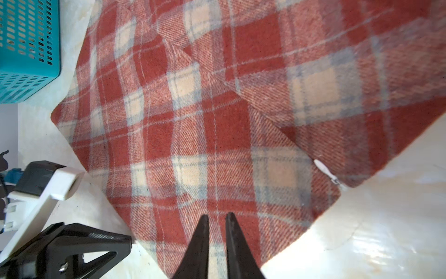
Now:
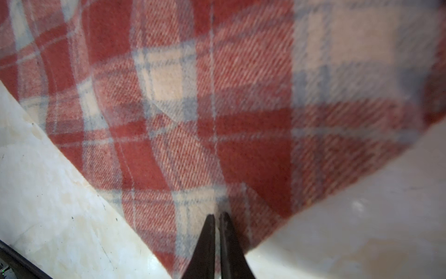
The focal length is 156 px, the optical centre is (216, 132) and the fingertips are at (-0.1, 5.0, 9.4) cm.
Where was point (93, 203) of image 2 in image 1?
[132, 250]
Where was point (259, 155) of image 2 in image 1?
[242, 225]
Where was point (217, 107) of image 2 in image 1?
[218, 194]
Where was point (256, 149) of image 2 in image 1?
[240, 221]
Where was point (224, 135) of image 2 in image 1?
[222, 210]
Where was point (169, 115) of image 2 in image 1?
[190, 194]
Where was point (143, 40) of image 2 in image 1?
[178, 151]
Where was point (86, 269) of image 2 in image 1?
out of view
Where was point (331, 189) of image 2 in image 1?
[279, 249]
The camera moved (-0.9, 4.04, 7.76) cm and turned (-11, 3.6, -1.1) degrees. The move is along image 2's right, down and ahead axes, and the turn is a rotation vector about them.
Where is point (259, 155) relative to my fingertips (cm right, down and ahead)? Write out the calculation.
Same point in image 1: (242, 225)
Lens distortion: small, but non-square pixels can throw off triangulation
Estimated depth ~ 8.4 cm
Right of the camera = (x - centre x) * depth / focal length = (259 - 216) * 8.4 / 156 = 2.3 cm
Down from the camera = (y - centre y) * depth / focal length = (155 - 132) * 8.4 / 156 = 1.2 cm
From the fingertips = (right, down, depth) - fingertips = (2.3, 1.2, 8.4) - (-0.1, 5.0, 9.4) = (2.4, -3.8, -1.0) cm
Is that point where the fingertips would close? no
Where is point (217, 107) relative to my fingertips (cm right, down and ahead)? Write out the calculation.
Same point in image 1: (218, 194)
Lens distortion: small, but non-square pixels can throw off triangulation
Estimated depth ~ 8.6 cm
Right of the camera = (x - centre x) * depth / focal length = (217 - 216) * 8.6 / 156 = 0.1 cm
Down from the camera = (y - centre y) * depth / focal length = (107 - 132) * 8.6 / 156 = -1.4 cm
From the fingertips = (right, down, depth) - fingertips = (0.1, -1.4, 8.6) - (-0.1, 5.0, 9.4) = (0.2, -6.4, -0.8) cm
Is that point where the fingertips would close? no
